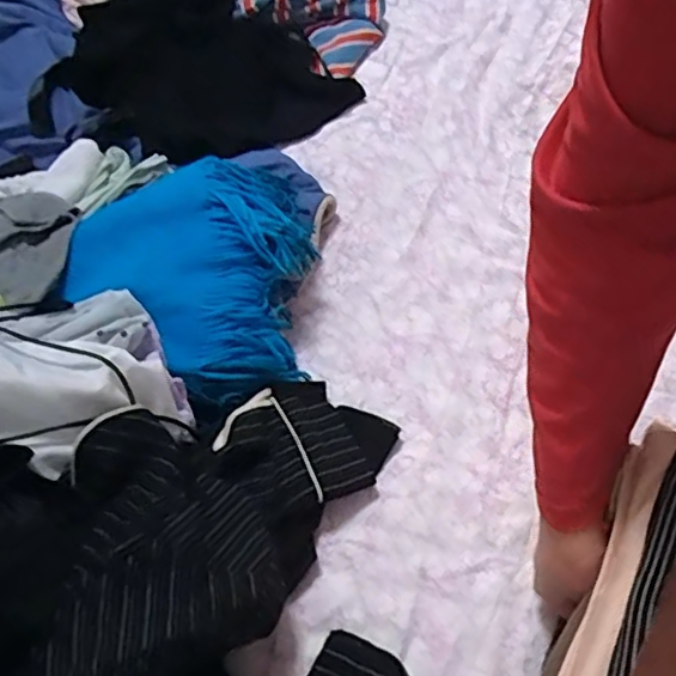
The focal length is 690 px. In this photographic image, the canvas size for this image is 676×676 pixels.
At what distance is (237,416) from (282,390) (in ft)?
0.19

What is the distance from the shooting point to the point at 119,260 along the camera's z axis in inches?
22.72

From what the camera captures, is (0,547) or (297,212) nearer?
(0,547)

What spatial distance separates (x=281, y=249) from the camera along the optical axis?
62.2 cm

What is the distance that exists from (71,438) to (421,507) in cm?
26.8

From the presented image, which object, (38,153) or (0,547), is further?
(38,153)

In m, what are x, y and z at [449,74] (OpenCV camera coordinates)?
(0.136, -0.322, 0.815)

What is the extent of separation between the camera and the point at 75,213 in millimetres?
611

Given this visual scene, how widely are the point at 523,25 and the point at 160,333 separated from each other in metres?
0.63

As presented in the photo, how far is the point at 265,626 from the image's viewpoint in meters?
0.47

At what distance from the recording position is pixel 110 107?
0.76 metres

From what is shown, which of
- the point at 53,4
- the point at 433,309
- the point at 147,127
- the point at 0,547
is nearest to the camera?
the point at 0,547

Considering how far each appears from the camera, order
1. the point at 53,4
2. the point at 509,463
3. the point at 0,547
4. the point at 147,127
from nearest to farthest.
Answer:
the point at 0,547 → the point at 509,463 → the point at 147,127 → the point at 53,4

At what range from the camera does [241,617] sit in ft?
1.50

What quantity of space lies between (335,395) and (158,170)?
0.26 m

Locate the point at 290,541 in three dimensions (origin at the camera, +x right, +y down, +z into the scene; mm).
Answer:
(-33, 147, 517)

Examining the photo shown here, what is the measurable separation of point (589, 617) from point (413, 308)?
0.32 m

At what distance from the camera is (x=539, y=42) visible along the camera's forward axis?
0.84 m

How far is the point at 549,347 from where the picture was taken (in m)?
0.40

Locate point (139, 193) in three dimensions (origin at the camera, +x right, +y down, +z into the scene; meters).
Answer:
(-0.169, -0.126, 0.606)

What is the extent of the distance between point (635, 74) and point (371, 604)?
41.5 cm

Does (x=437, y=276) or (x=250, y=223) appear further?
(x=437, y=276)

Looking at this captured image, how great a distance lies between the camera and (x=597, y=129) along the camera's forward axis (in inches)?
12.06
